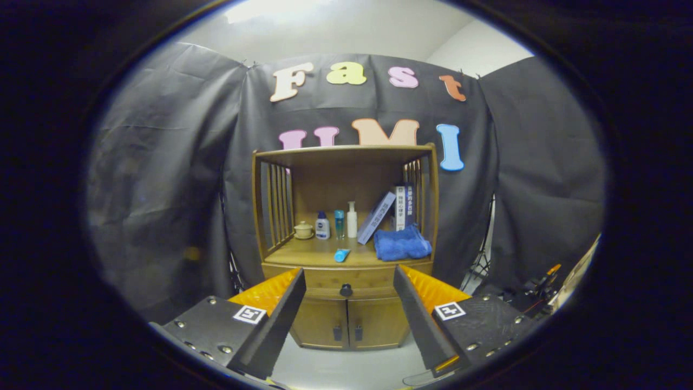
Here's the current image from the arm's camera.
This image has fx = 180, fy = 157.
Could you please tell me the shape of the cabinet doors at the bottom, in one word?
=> Rectangular
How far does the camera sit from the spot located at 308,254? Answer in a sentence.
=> In this image, the depth of the spot located at 308,254 is roughly 59.3 cm.
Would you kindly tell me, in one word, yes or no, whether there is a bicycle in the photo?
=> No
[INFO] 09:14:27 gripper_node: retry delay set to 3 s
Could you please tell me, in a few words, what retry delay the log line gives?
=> 3 s
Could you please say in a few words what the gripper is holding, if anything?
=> Nothing, it's empty
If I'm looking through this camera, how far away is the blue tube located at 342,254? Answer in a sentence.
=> In camera coordinates, the blue tube located at 342,254 has a depth of 53.5 cm.
